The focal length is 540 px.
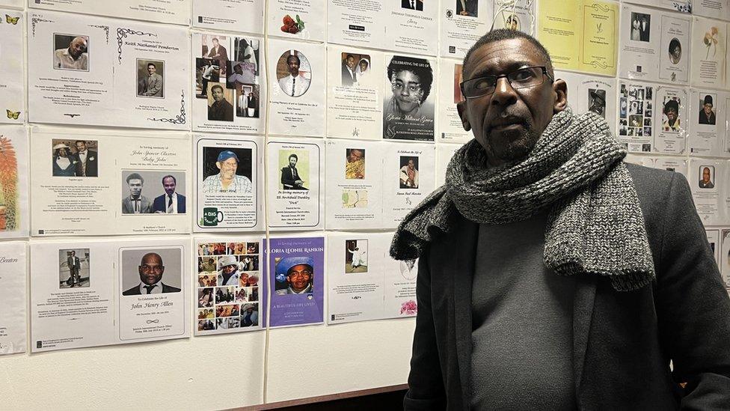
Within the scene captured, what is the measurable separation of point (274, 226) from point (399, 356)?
537mm

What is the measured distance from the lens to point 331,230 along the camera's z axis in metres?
1.49

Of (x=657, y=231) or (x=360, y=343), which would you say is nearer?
(x=657, y=231)

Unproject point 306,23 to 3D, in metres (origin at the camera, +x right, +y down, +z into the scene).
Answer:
(-0.16, -0.49, 1.44)

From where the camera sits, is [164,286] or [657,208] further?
[164,286]

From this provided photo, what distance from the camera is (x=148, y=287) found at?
131 centimetres

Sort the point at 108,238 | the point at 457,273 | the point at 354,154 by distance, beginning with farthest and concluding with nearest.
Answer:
1. the point at 354,154
2. the point at 108,238
3. the point at 457,273

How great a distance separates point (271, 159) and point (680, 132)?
4.80ft

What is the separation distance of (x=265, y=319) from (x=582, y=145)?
2.93 feet

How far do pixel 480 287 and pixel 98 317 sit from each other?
0.88m

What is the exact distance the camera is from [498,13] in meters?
1.67

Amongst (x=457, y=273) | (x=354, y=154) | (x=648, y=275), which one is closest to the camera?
(x=648, y=275)

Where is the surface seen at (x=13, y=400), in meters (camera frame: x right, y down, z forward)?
(-0.78, 0.43, 1.20)

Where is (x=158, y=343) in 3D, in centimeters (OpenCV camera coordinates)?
(-50, 34, 132)

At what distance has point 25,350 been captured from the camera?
1.21 meters

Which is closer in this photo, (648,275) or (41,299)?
(648,275)

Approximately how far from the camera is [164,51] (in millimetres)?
1313

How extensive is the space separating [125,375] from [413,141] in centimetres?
97

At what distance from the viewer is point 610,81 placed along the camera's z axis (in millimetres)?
1822

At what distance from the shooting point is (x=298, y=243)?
1.45 m

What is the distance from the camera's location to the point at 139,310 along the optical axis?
1.30 meters

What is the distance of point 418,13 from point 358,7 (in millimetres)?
187

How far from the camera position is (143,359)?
1.31 meters
